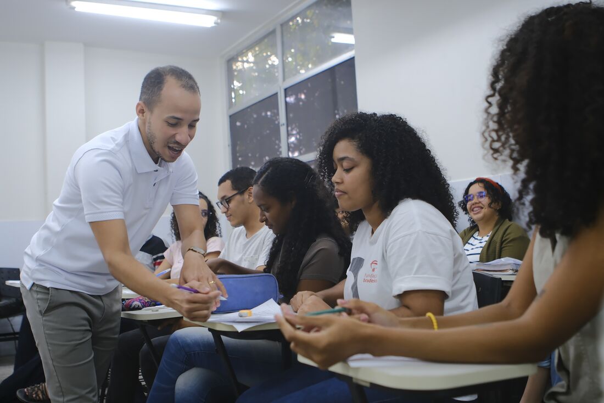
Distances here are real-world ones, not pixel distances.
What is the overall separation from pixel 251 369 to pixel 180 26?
195 inches

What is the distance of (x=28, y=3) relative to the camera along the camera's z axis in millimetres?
5113

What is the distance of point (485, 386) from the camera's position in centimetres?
82

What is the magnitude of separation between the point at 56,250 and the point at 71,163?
290 millimetres

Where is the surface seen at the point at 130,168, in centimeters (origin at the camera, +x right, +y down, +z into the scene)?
(-56, -11, 176)

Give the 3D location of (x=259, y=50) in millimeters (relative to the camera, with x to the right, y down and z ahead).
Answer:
(-508, -1805, 6398)

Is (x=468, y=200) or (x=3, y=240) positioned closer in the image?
(x=468, y=200)

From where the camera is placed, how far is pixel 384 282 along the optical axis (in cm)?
141

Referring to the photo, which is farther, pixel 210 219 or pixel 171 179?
pixel 210 219

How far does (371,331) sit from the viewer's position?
85 cm

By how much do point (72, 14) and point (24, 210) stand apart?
215 cm

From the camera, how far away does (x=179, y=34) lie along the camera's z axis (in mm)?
6125

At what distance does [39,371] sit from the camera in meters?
2.88

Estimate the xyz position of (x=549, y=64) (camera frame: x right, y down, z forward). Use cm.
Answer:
(39, -21, 84)

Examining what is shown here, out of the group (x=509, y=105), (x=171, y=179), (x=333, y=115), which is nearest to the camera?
(x=509, y=105)

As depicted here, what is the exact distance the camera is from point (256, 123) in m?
6.54

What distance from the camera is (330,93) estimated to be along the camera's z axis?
5.26 meters

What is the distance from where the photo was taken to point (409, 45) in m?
4.21

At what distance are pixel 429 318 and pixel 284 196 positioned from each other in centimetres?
124

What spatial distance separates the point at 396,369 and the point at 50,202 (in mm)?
5873

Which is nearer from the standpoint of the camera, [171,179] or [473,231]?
[171,179]

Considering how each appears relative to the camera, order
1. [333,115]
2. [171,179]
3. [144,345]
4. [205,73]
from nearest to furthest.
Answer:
[171,179] → [144,345] → [333,115] → [205,73]

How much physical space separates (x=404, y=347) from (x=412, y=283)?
421mm
